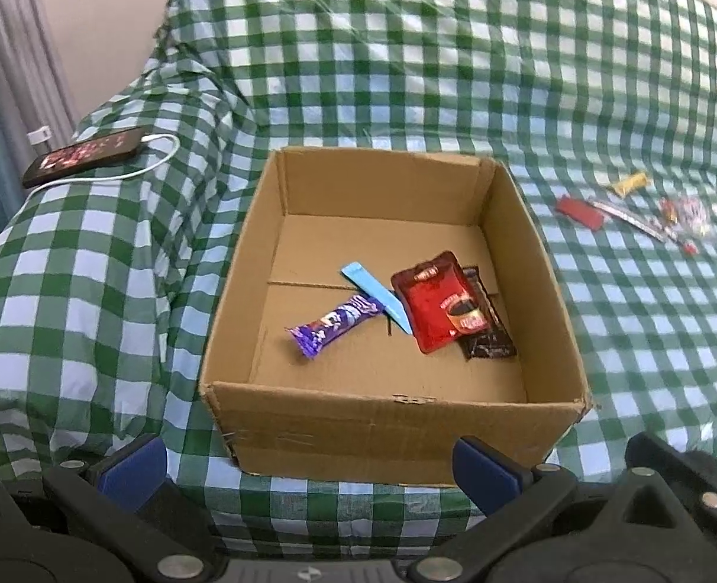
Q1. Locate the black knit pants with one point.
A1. No black knit pants in view.

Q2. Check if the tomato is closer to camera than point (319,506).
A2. Tomato not visible.

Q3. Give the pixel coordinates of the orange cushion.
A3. No orange cushion visible.

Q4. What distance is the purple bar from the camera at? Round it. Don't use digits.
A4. Forty-one centimetres.

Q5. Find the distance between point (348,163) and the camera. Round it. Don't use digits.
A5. Fifty-three centimetres.

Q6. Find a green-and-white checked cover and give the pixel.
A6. (443,55)

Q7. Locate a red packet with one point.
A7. (443,303)

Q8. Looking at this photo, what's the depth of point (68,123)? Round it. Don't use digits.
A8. Eighty-eight centimetres.

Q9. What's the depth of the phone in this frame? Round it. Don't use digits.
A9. Forty-four centimetres.

